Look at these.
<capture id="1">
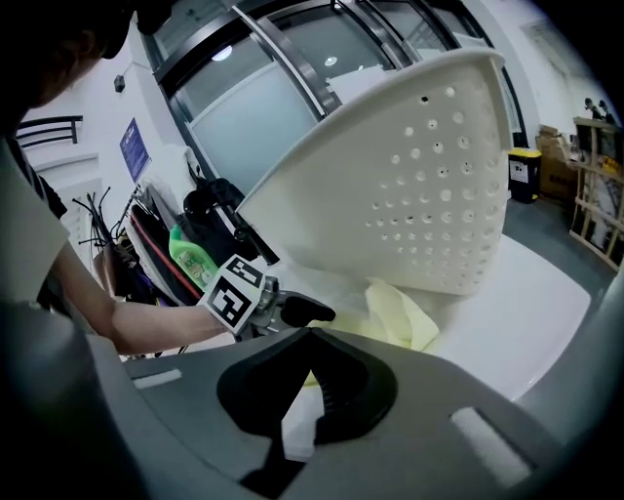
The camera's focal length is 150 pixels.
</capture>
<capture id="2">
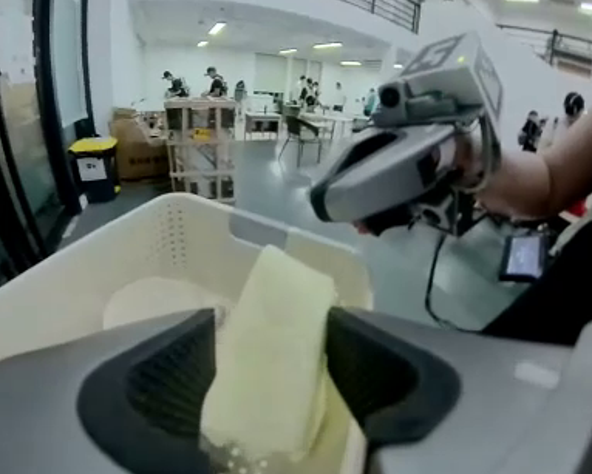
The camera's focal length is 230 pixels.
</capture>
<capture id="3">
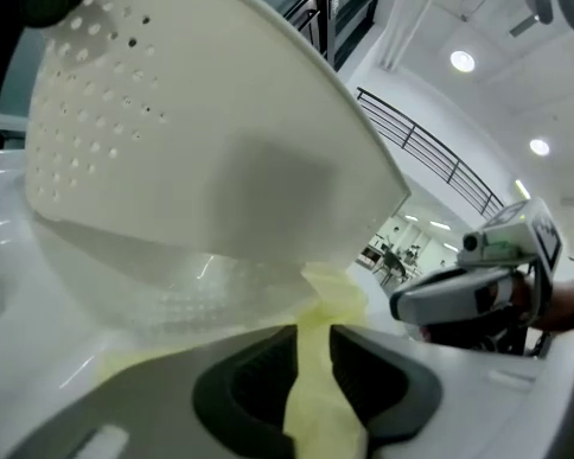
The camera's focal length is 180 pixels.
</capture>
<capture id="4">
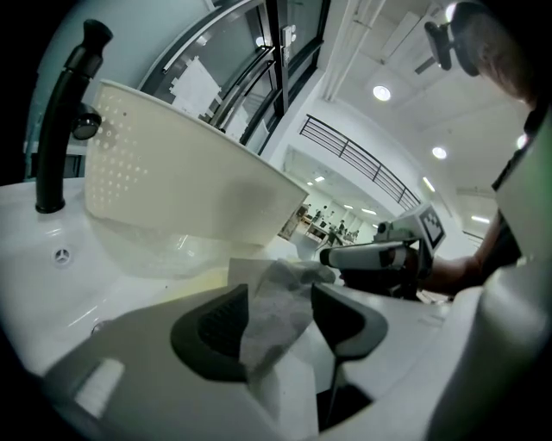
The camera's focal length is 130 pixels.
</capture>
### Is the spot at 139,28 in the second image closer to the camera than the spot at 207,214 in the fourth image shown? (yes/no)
no

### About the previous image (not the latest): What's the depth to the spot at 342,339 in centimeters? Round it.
8

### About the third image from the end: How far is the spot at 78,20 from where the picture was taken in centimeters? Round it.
109

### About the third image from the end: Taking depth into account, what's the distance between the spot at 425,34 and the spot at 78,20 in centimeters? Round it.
711

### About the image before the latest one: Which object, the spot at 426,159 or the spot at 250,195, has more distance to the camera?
spot at 426,159

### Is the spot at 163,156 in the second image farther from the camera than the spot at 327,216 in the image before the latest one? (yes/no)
yes

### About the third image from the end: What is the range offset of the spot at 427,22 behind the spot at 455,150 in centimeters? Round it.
391

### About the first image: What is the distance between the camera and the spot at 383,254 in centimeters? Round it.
12

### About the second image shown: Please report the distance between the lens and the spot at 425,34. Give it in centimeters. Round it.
423

